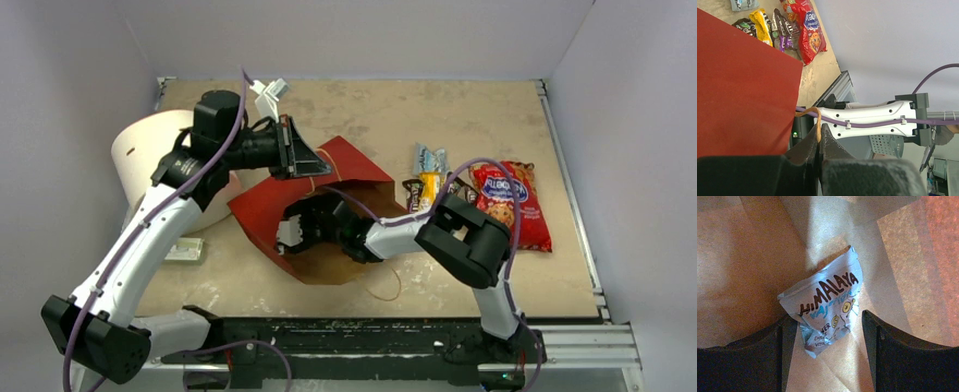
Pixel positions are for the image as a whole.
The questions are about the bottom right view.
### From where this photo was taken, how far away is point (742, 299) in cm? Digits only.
11.9

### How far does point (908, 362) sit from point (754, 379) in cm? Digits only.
6.4

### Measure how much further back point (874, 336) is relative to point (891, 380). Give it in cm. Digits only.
2.9

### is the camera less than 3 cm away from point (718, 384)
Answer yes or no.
no

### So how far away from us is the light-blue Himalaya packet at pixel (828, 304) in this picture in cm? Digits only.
13.8

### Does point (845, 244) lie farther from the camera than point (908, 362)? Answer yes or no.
yes

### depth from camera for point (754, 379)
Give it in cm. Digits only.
6.9

